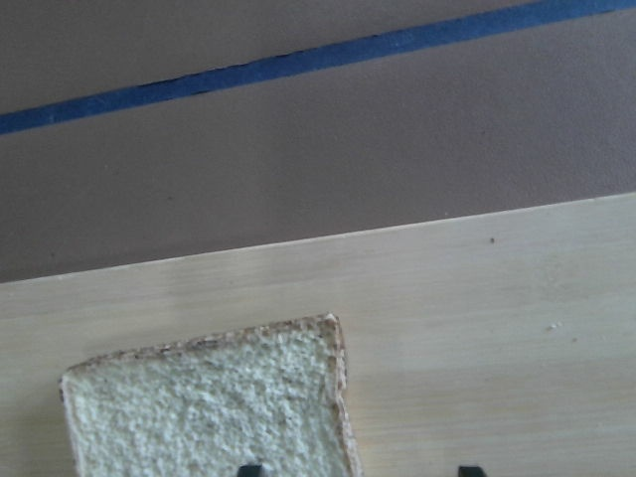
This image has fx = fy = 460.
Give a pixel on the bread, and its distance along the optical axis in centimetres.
(208, 406), 17.5 cm
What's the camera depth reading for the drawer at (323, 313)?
drawer not found
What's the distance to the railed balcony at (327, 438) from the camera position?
no railed balcony visible
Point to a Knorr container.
not in this picture
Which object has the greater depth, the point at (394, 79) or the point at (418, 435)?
the point at (394, 79)
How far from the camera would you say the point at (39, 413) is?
19.4 cm
